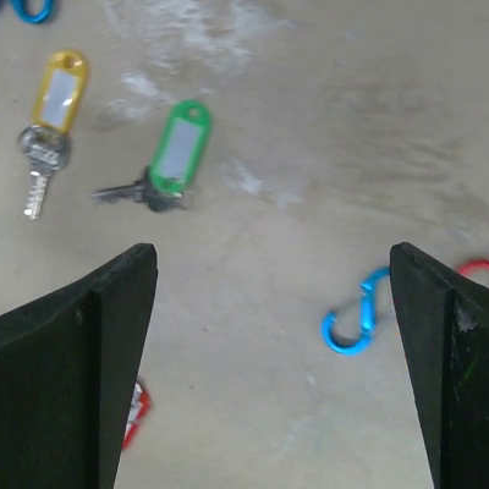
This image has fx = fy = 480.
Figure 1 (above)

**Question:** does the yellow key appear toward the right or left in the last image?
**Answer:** Left.

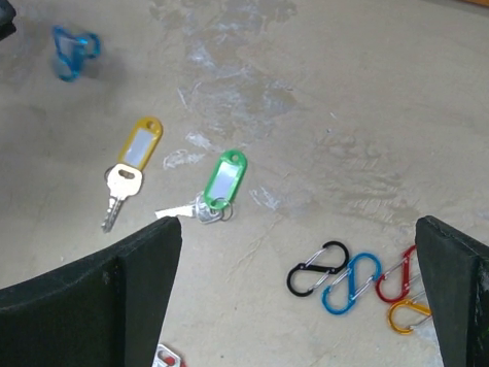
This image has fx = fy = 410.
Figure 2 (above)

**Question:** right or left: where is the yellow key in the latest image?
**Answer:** Left.

